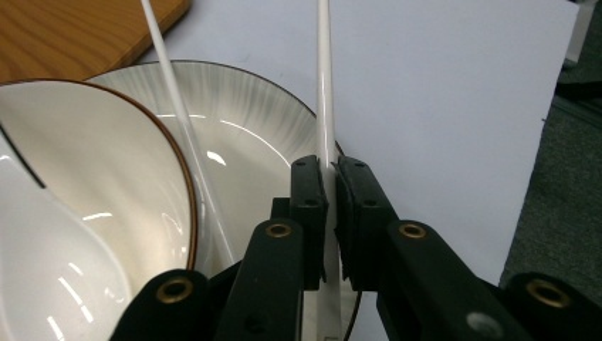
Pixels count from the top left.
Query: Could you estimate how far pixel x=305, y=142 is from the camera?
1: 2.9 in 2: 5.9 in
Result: 2: 5.9 in
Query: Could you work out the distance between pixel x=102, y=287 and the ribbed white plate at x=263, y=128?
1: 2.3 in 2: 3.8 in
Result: 2: 3.8 in
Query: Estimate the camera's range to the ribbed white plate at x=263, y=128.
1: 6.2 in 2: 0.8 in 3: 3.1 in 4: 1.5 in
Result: 1: 6.2 in
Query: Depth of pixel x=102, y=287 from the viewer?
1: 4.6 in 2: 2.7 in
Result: 1: 4.6 in
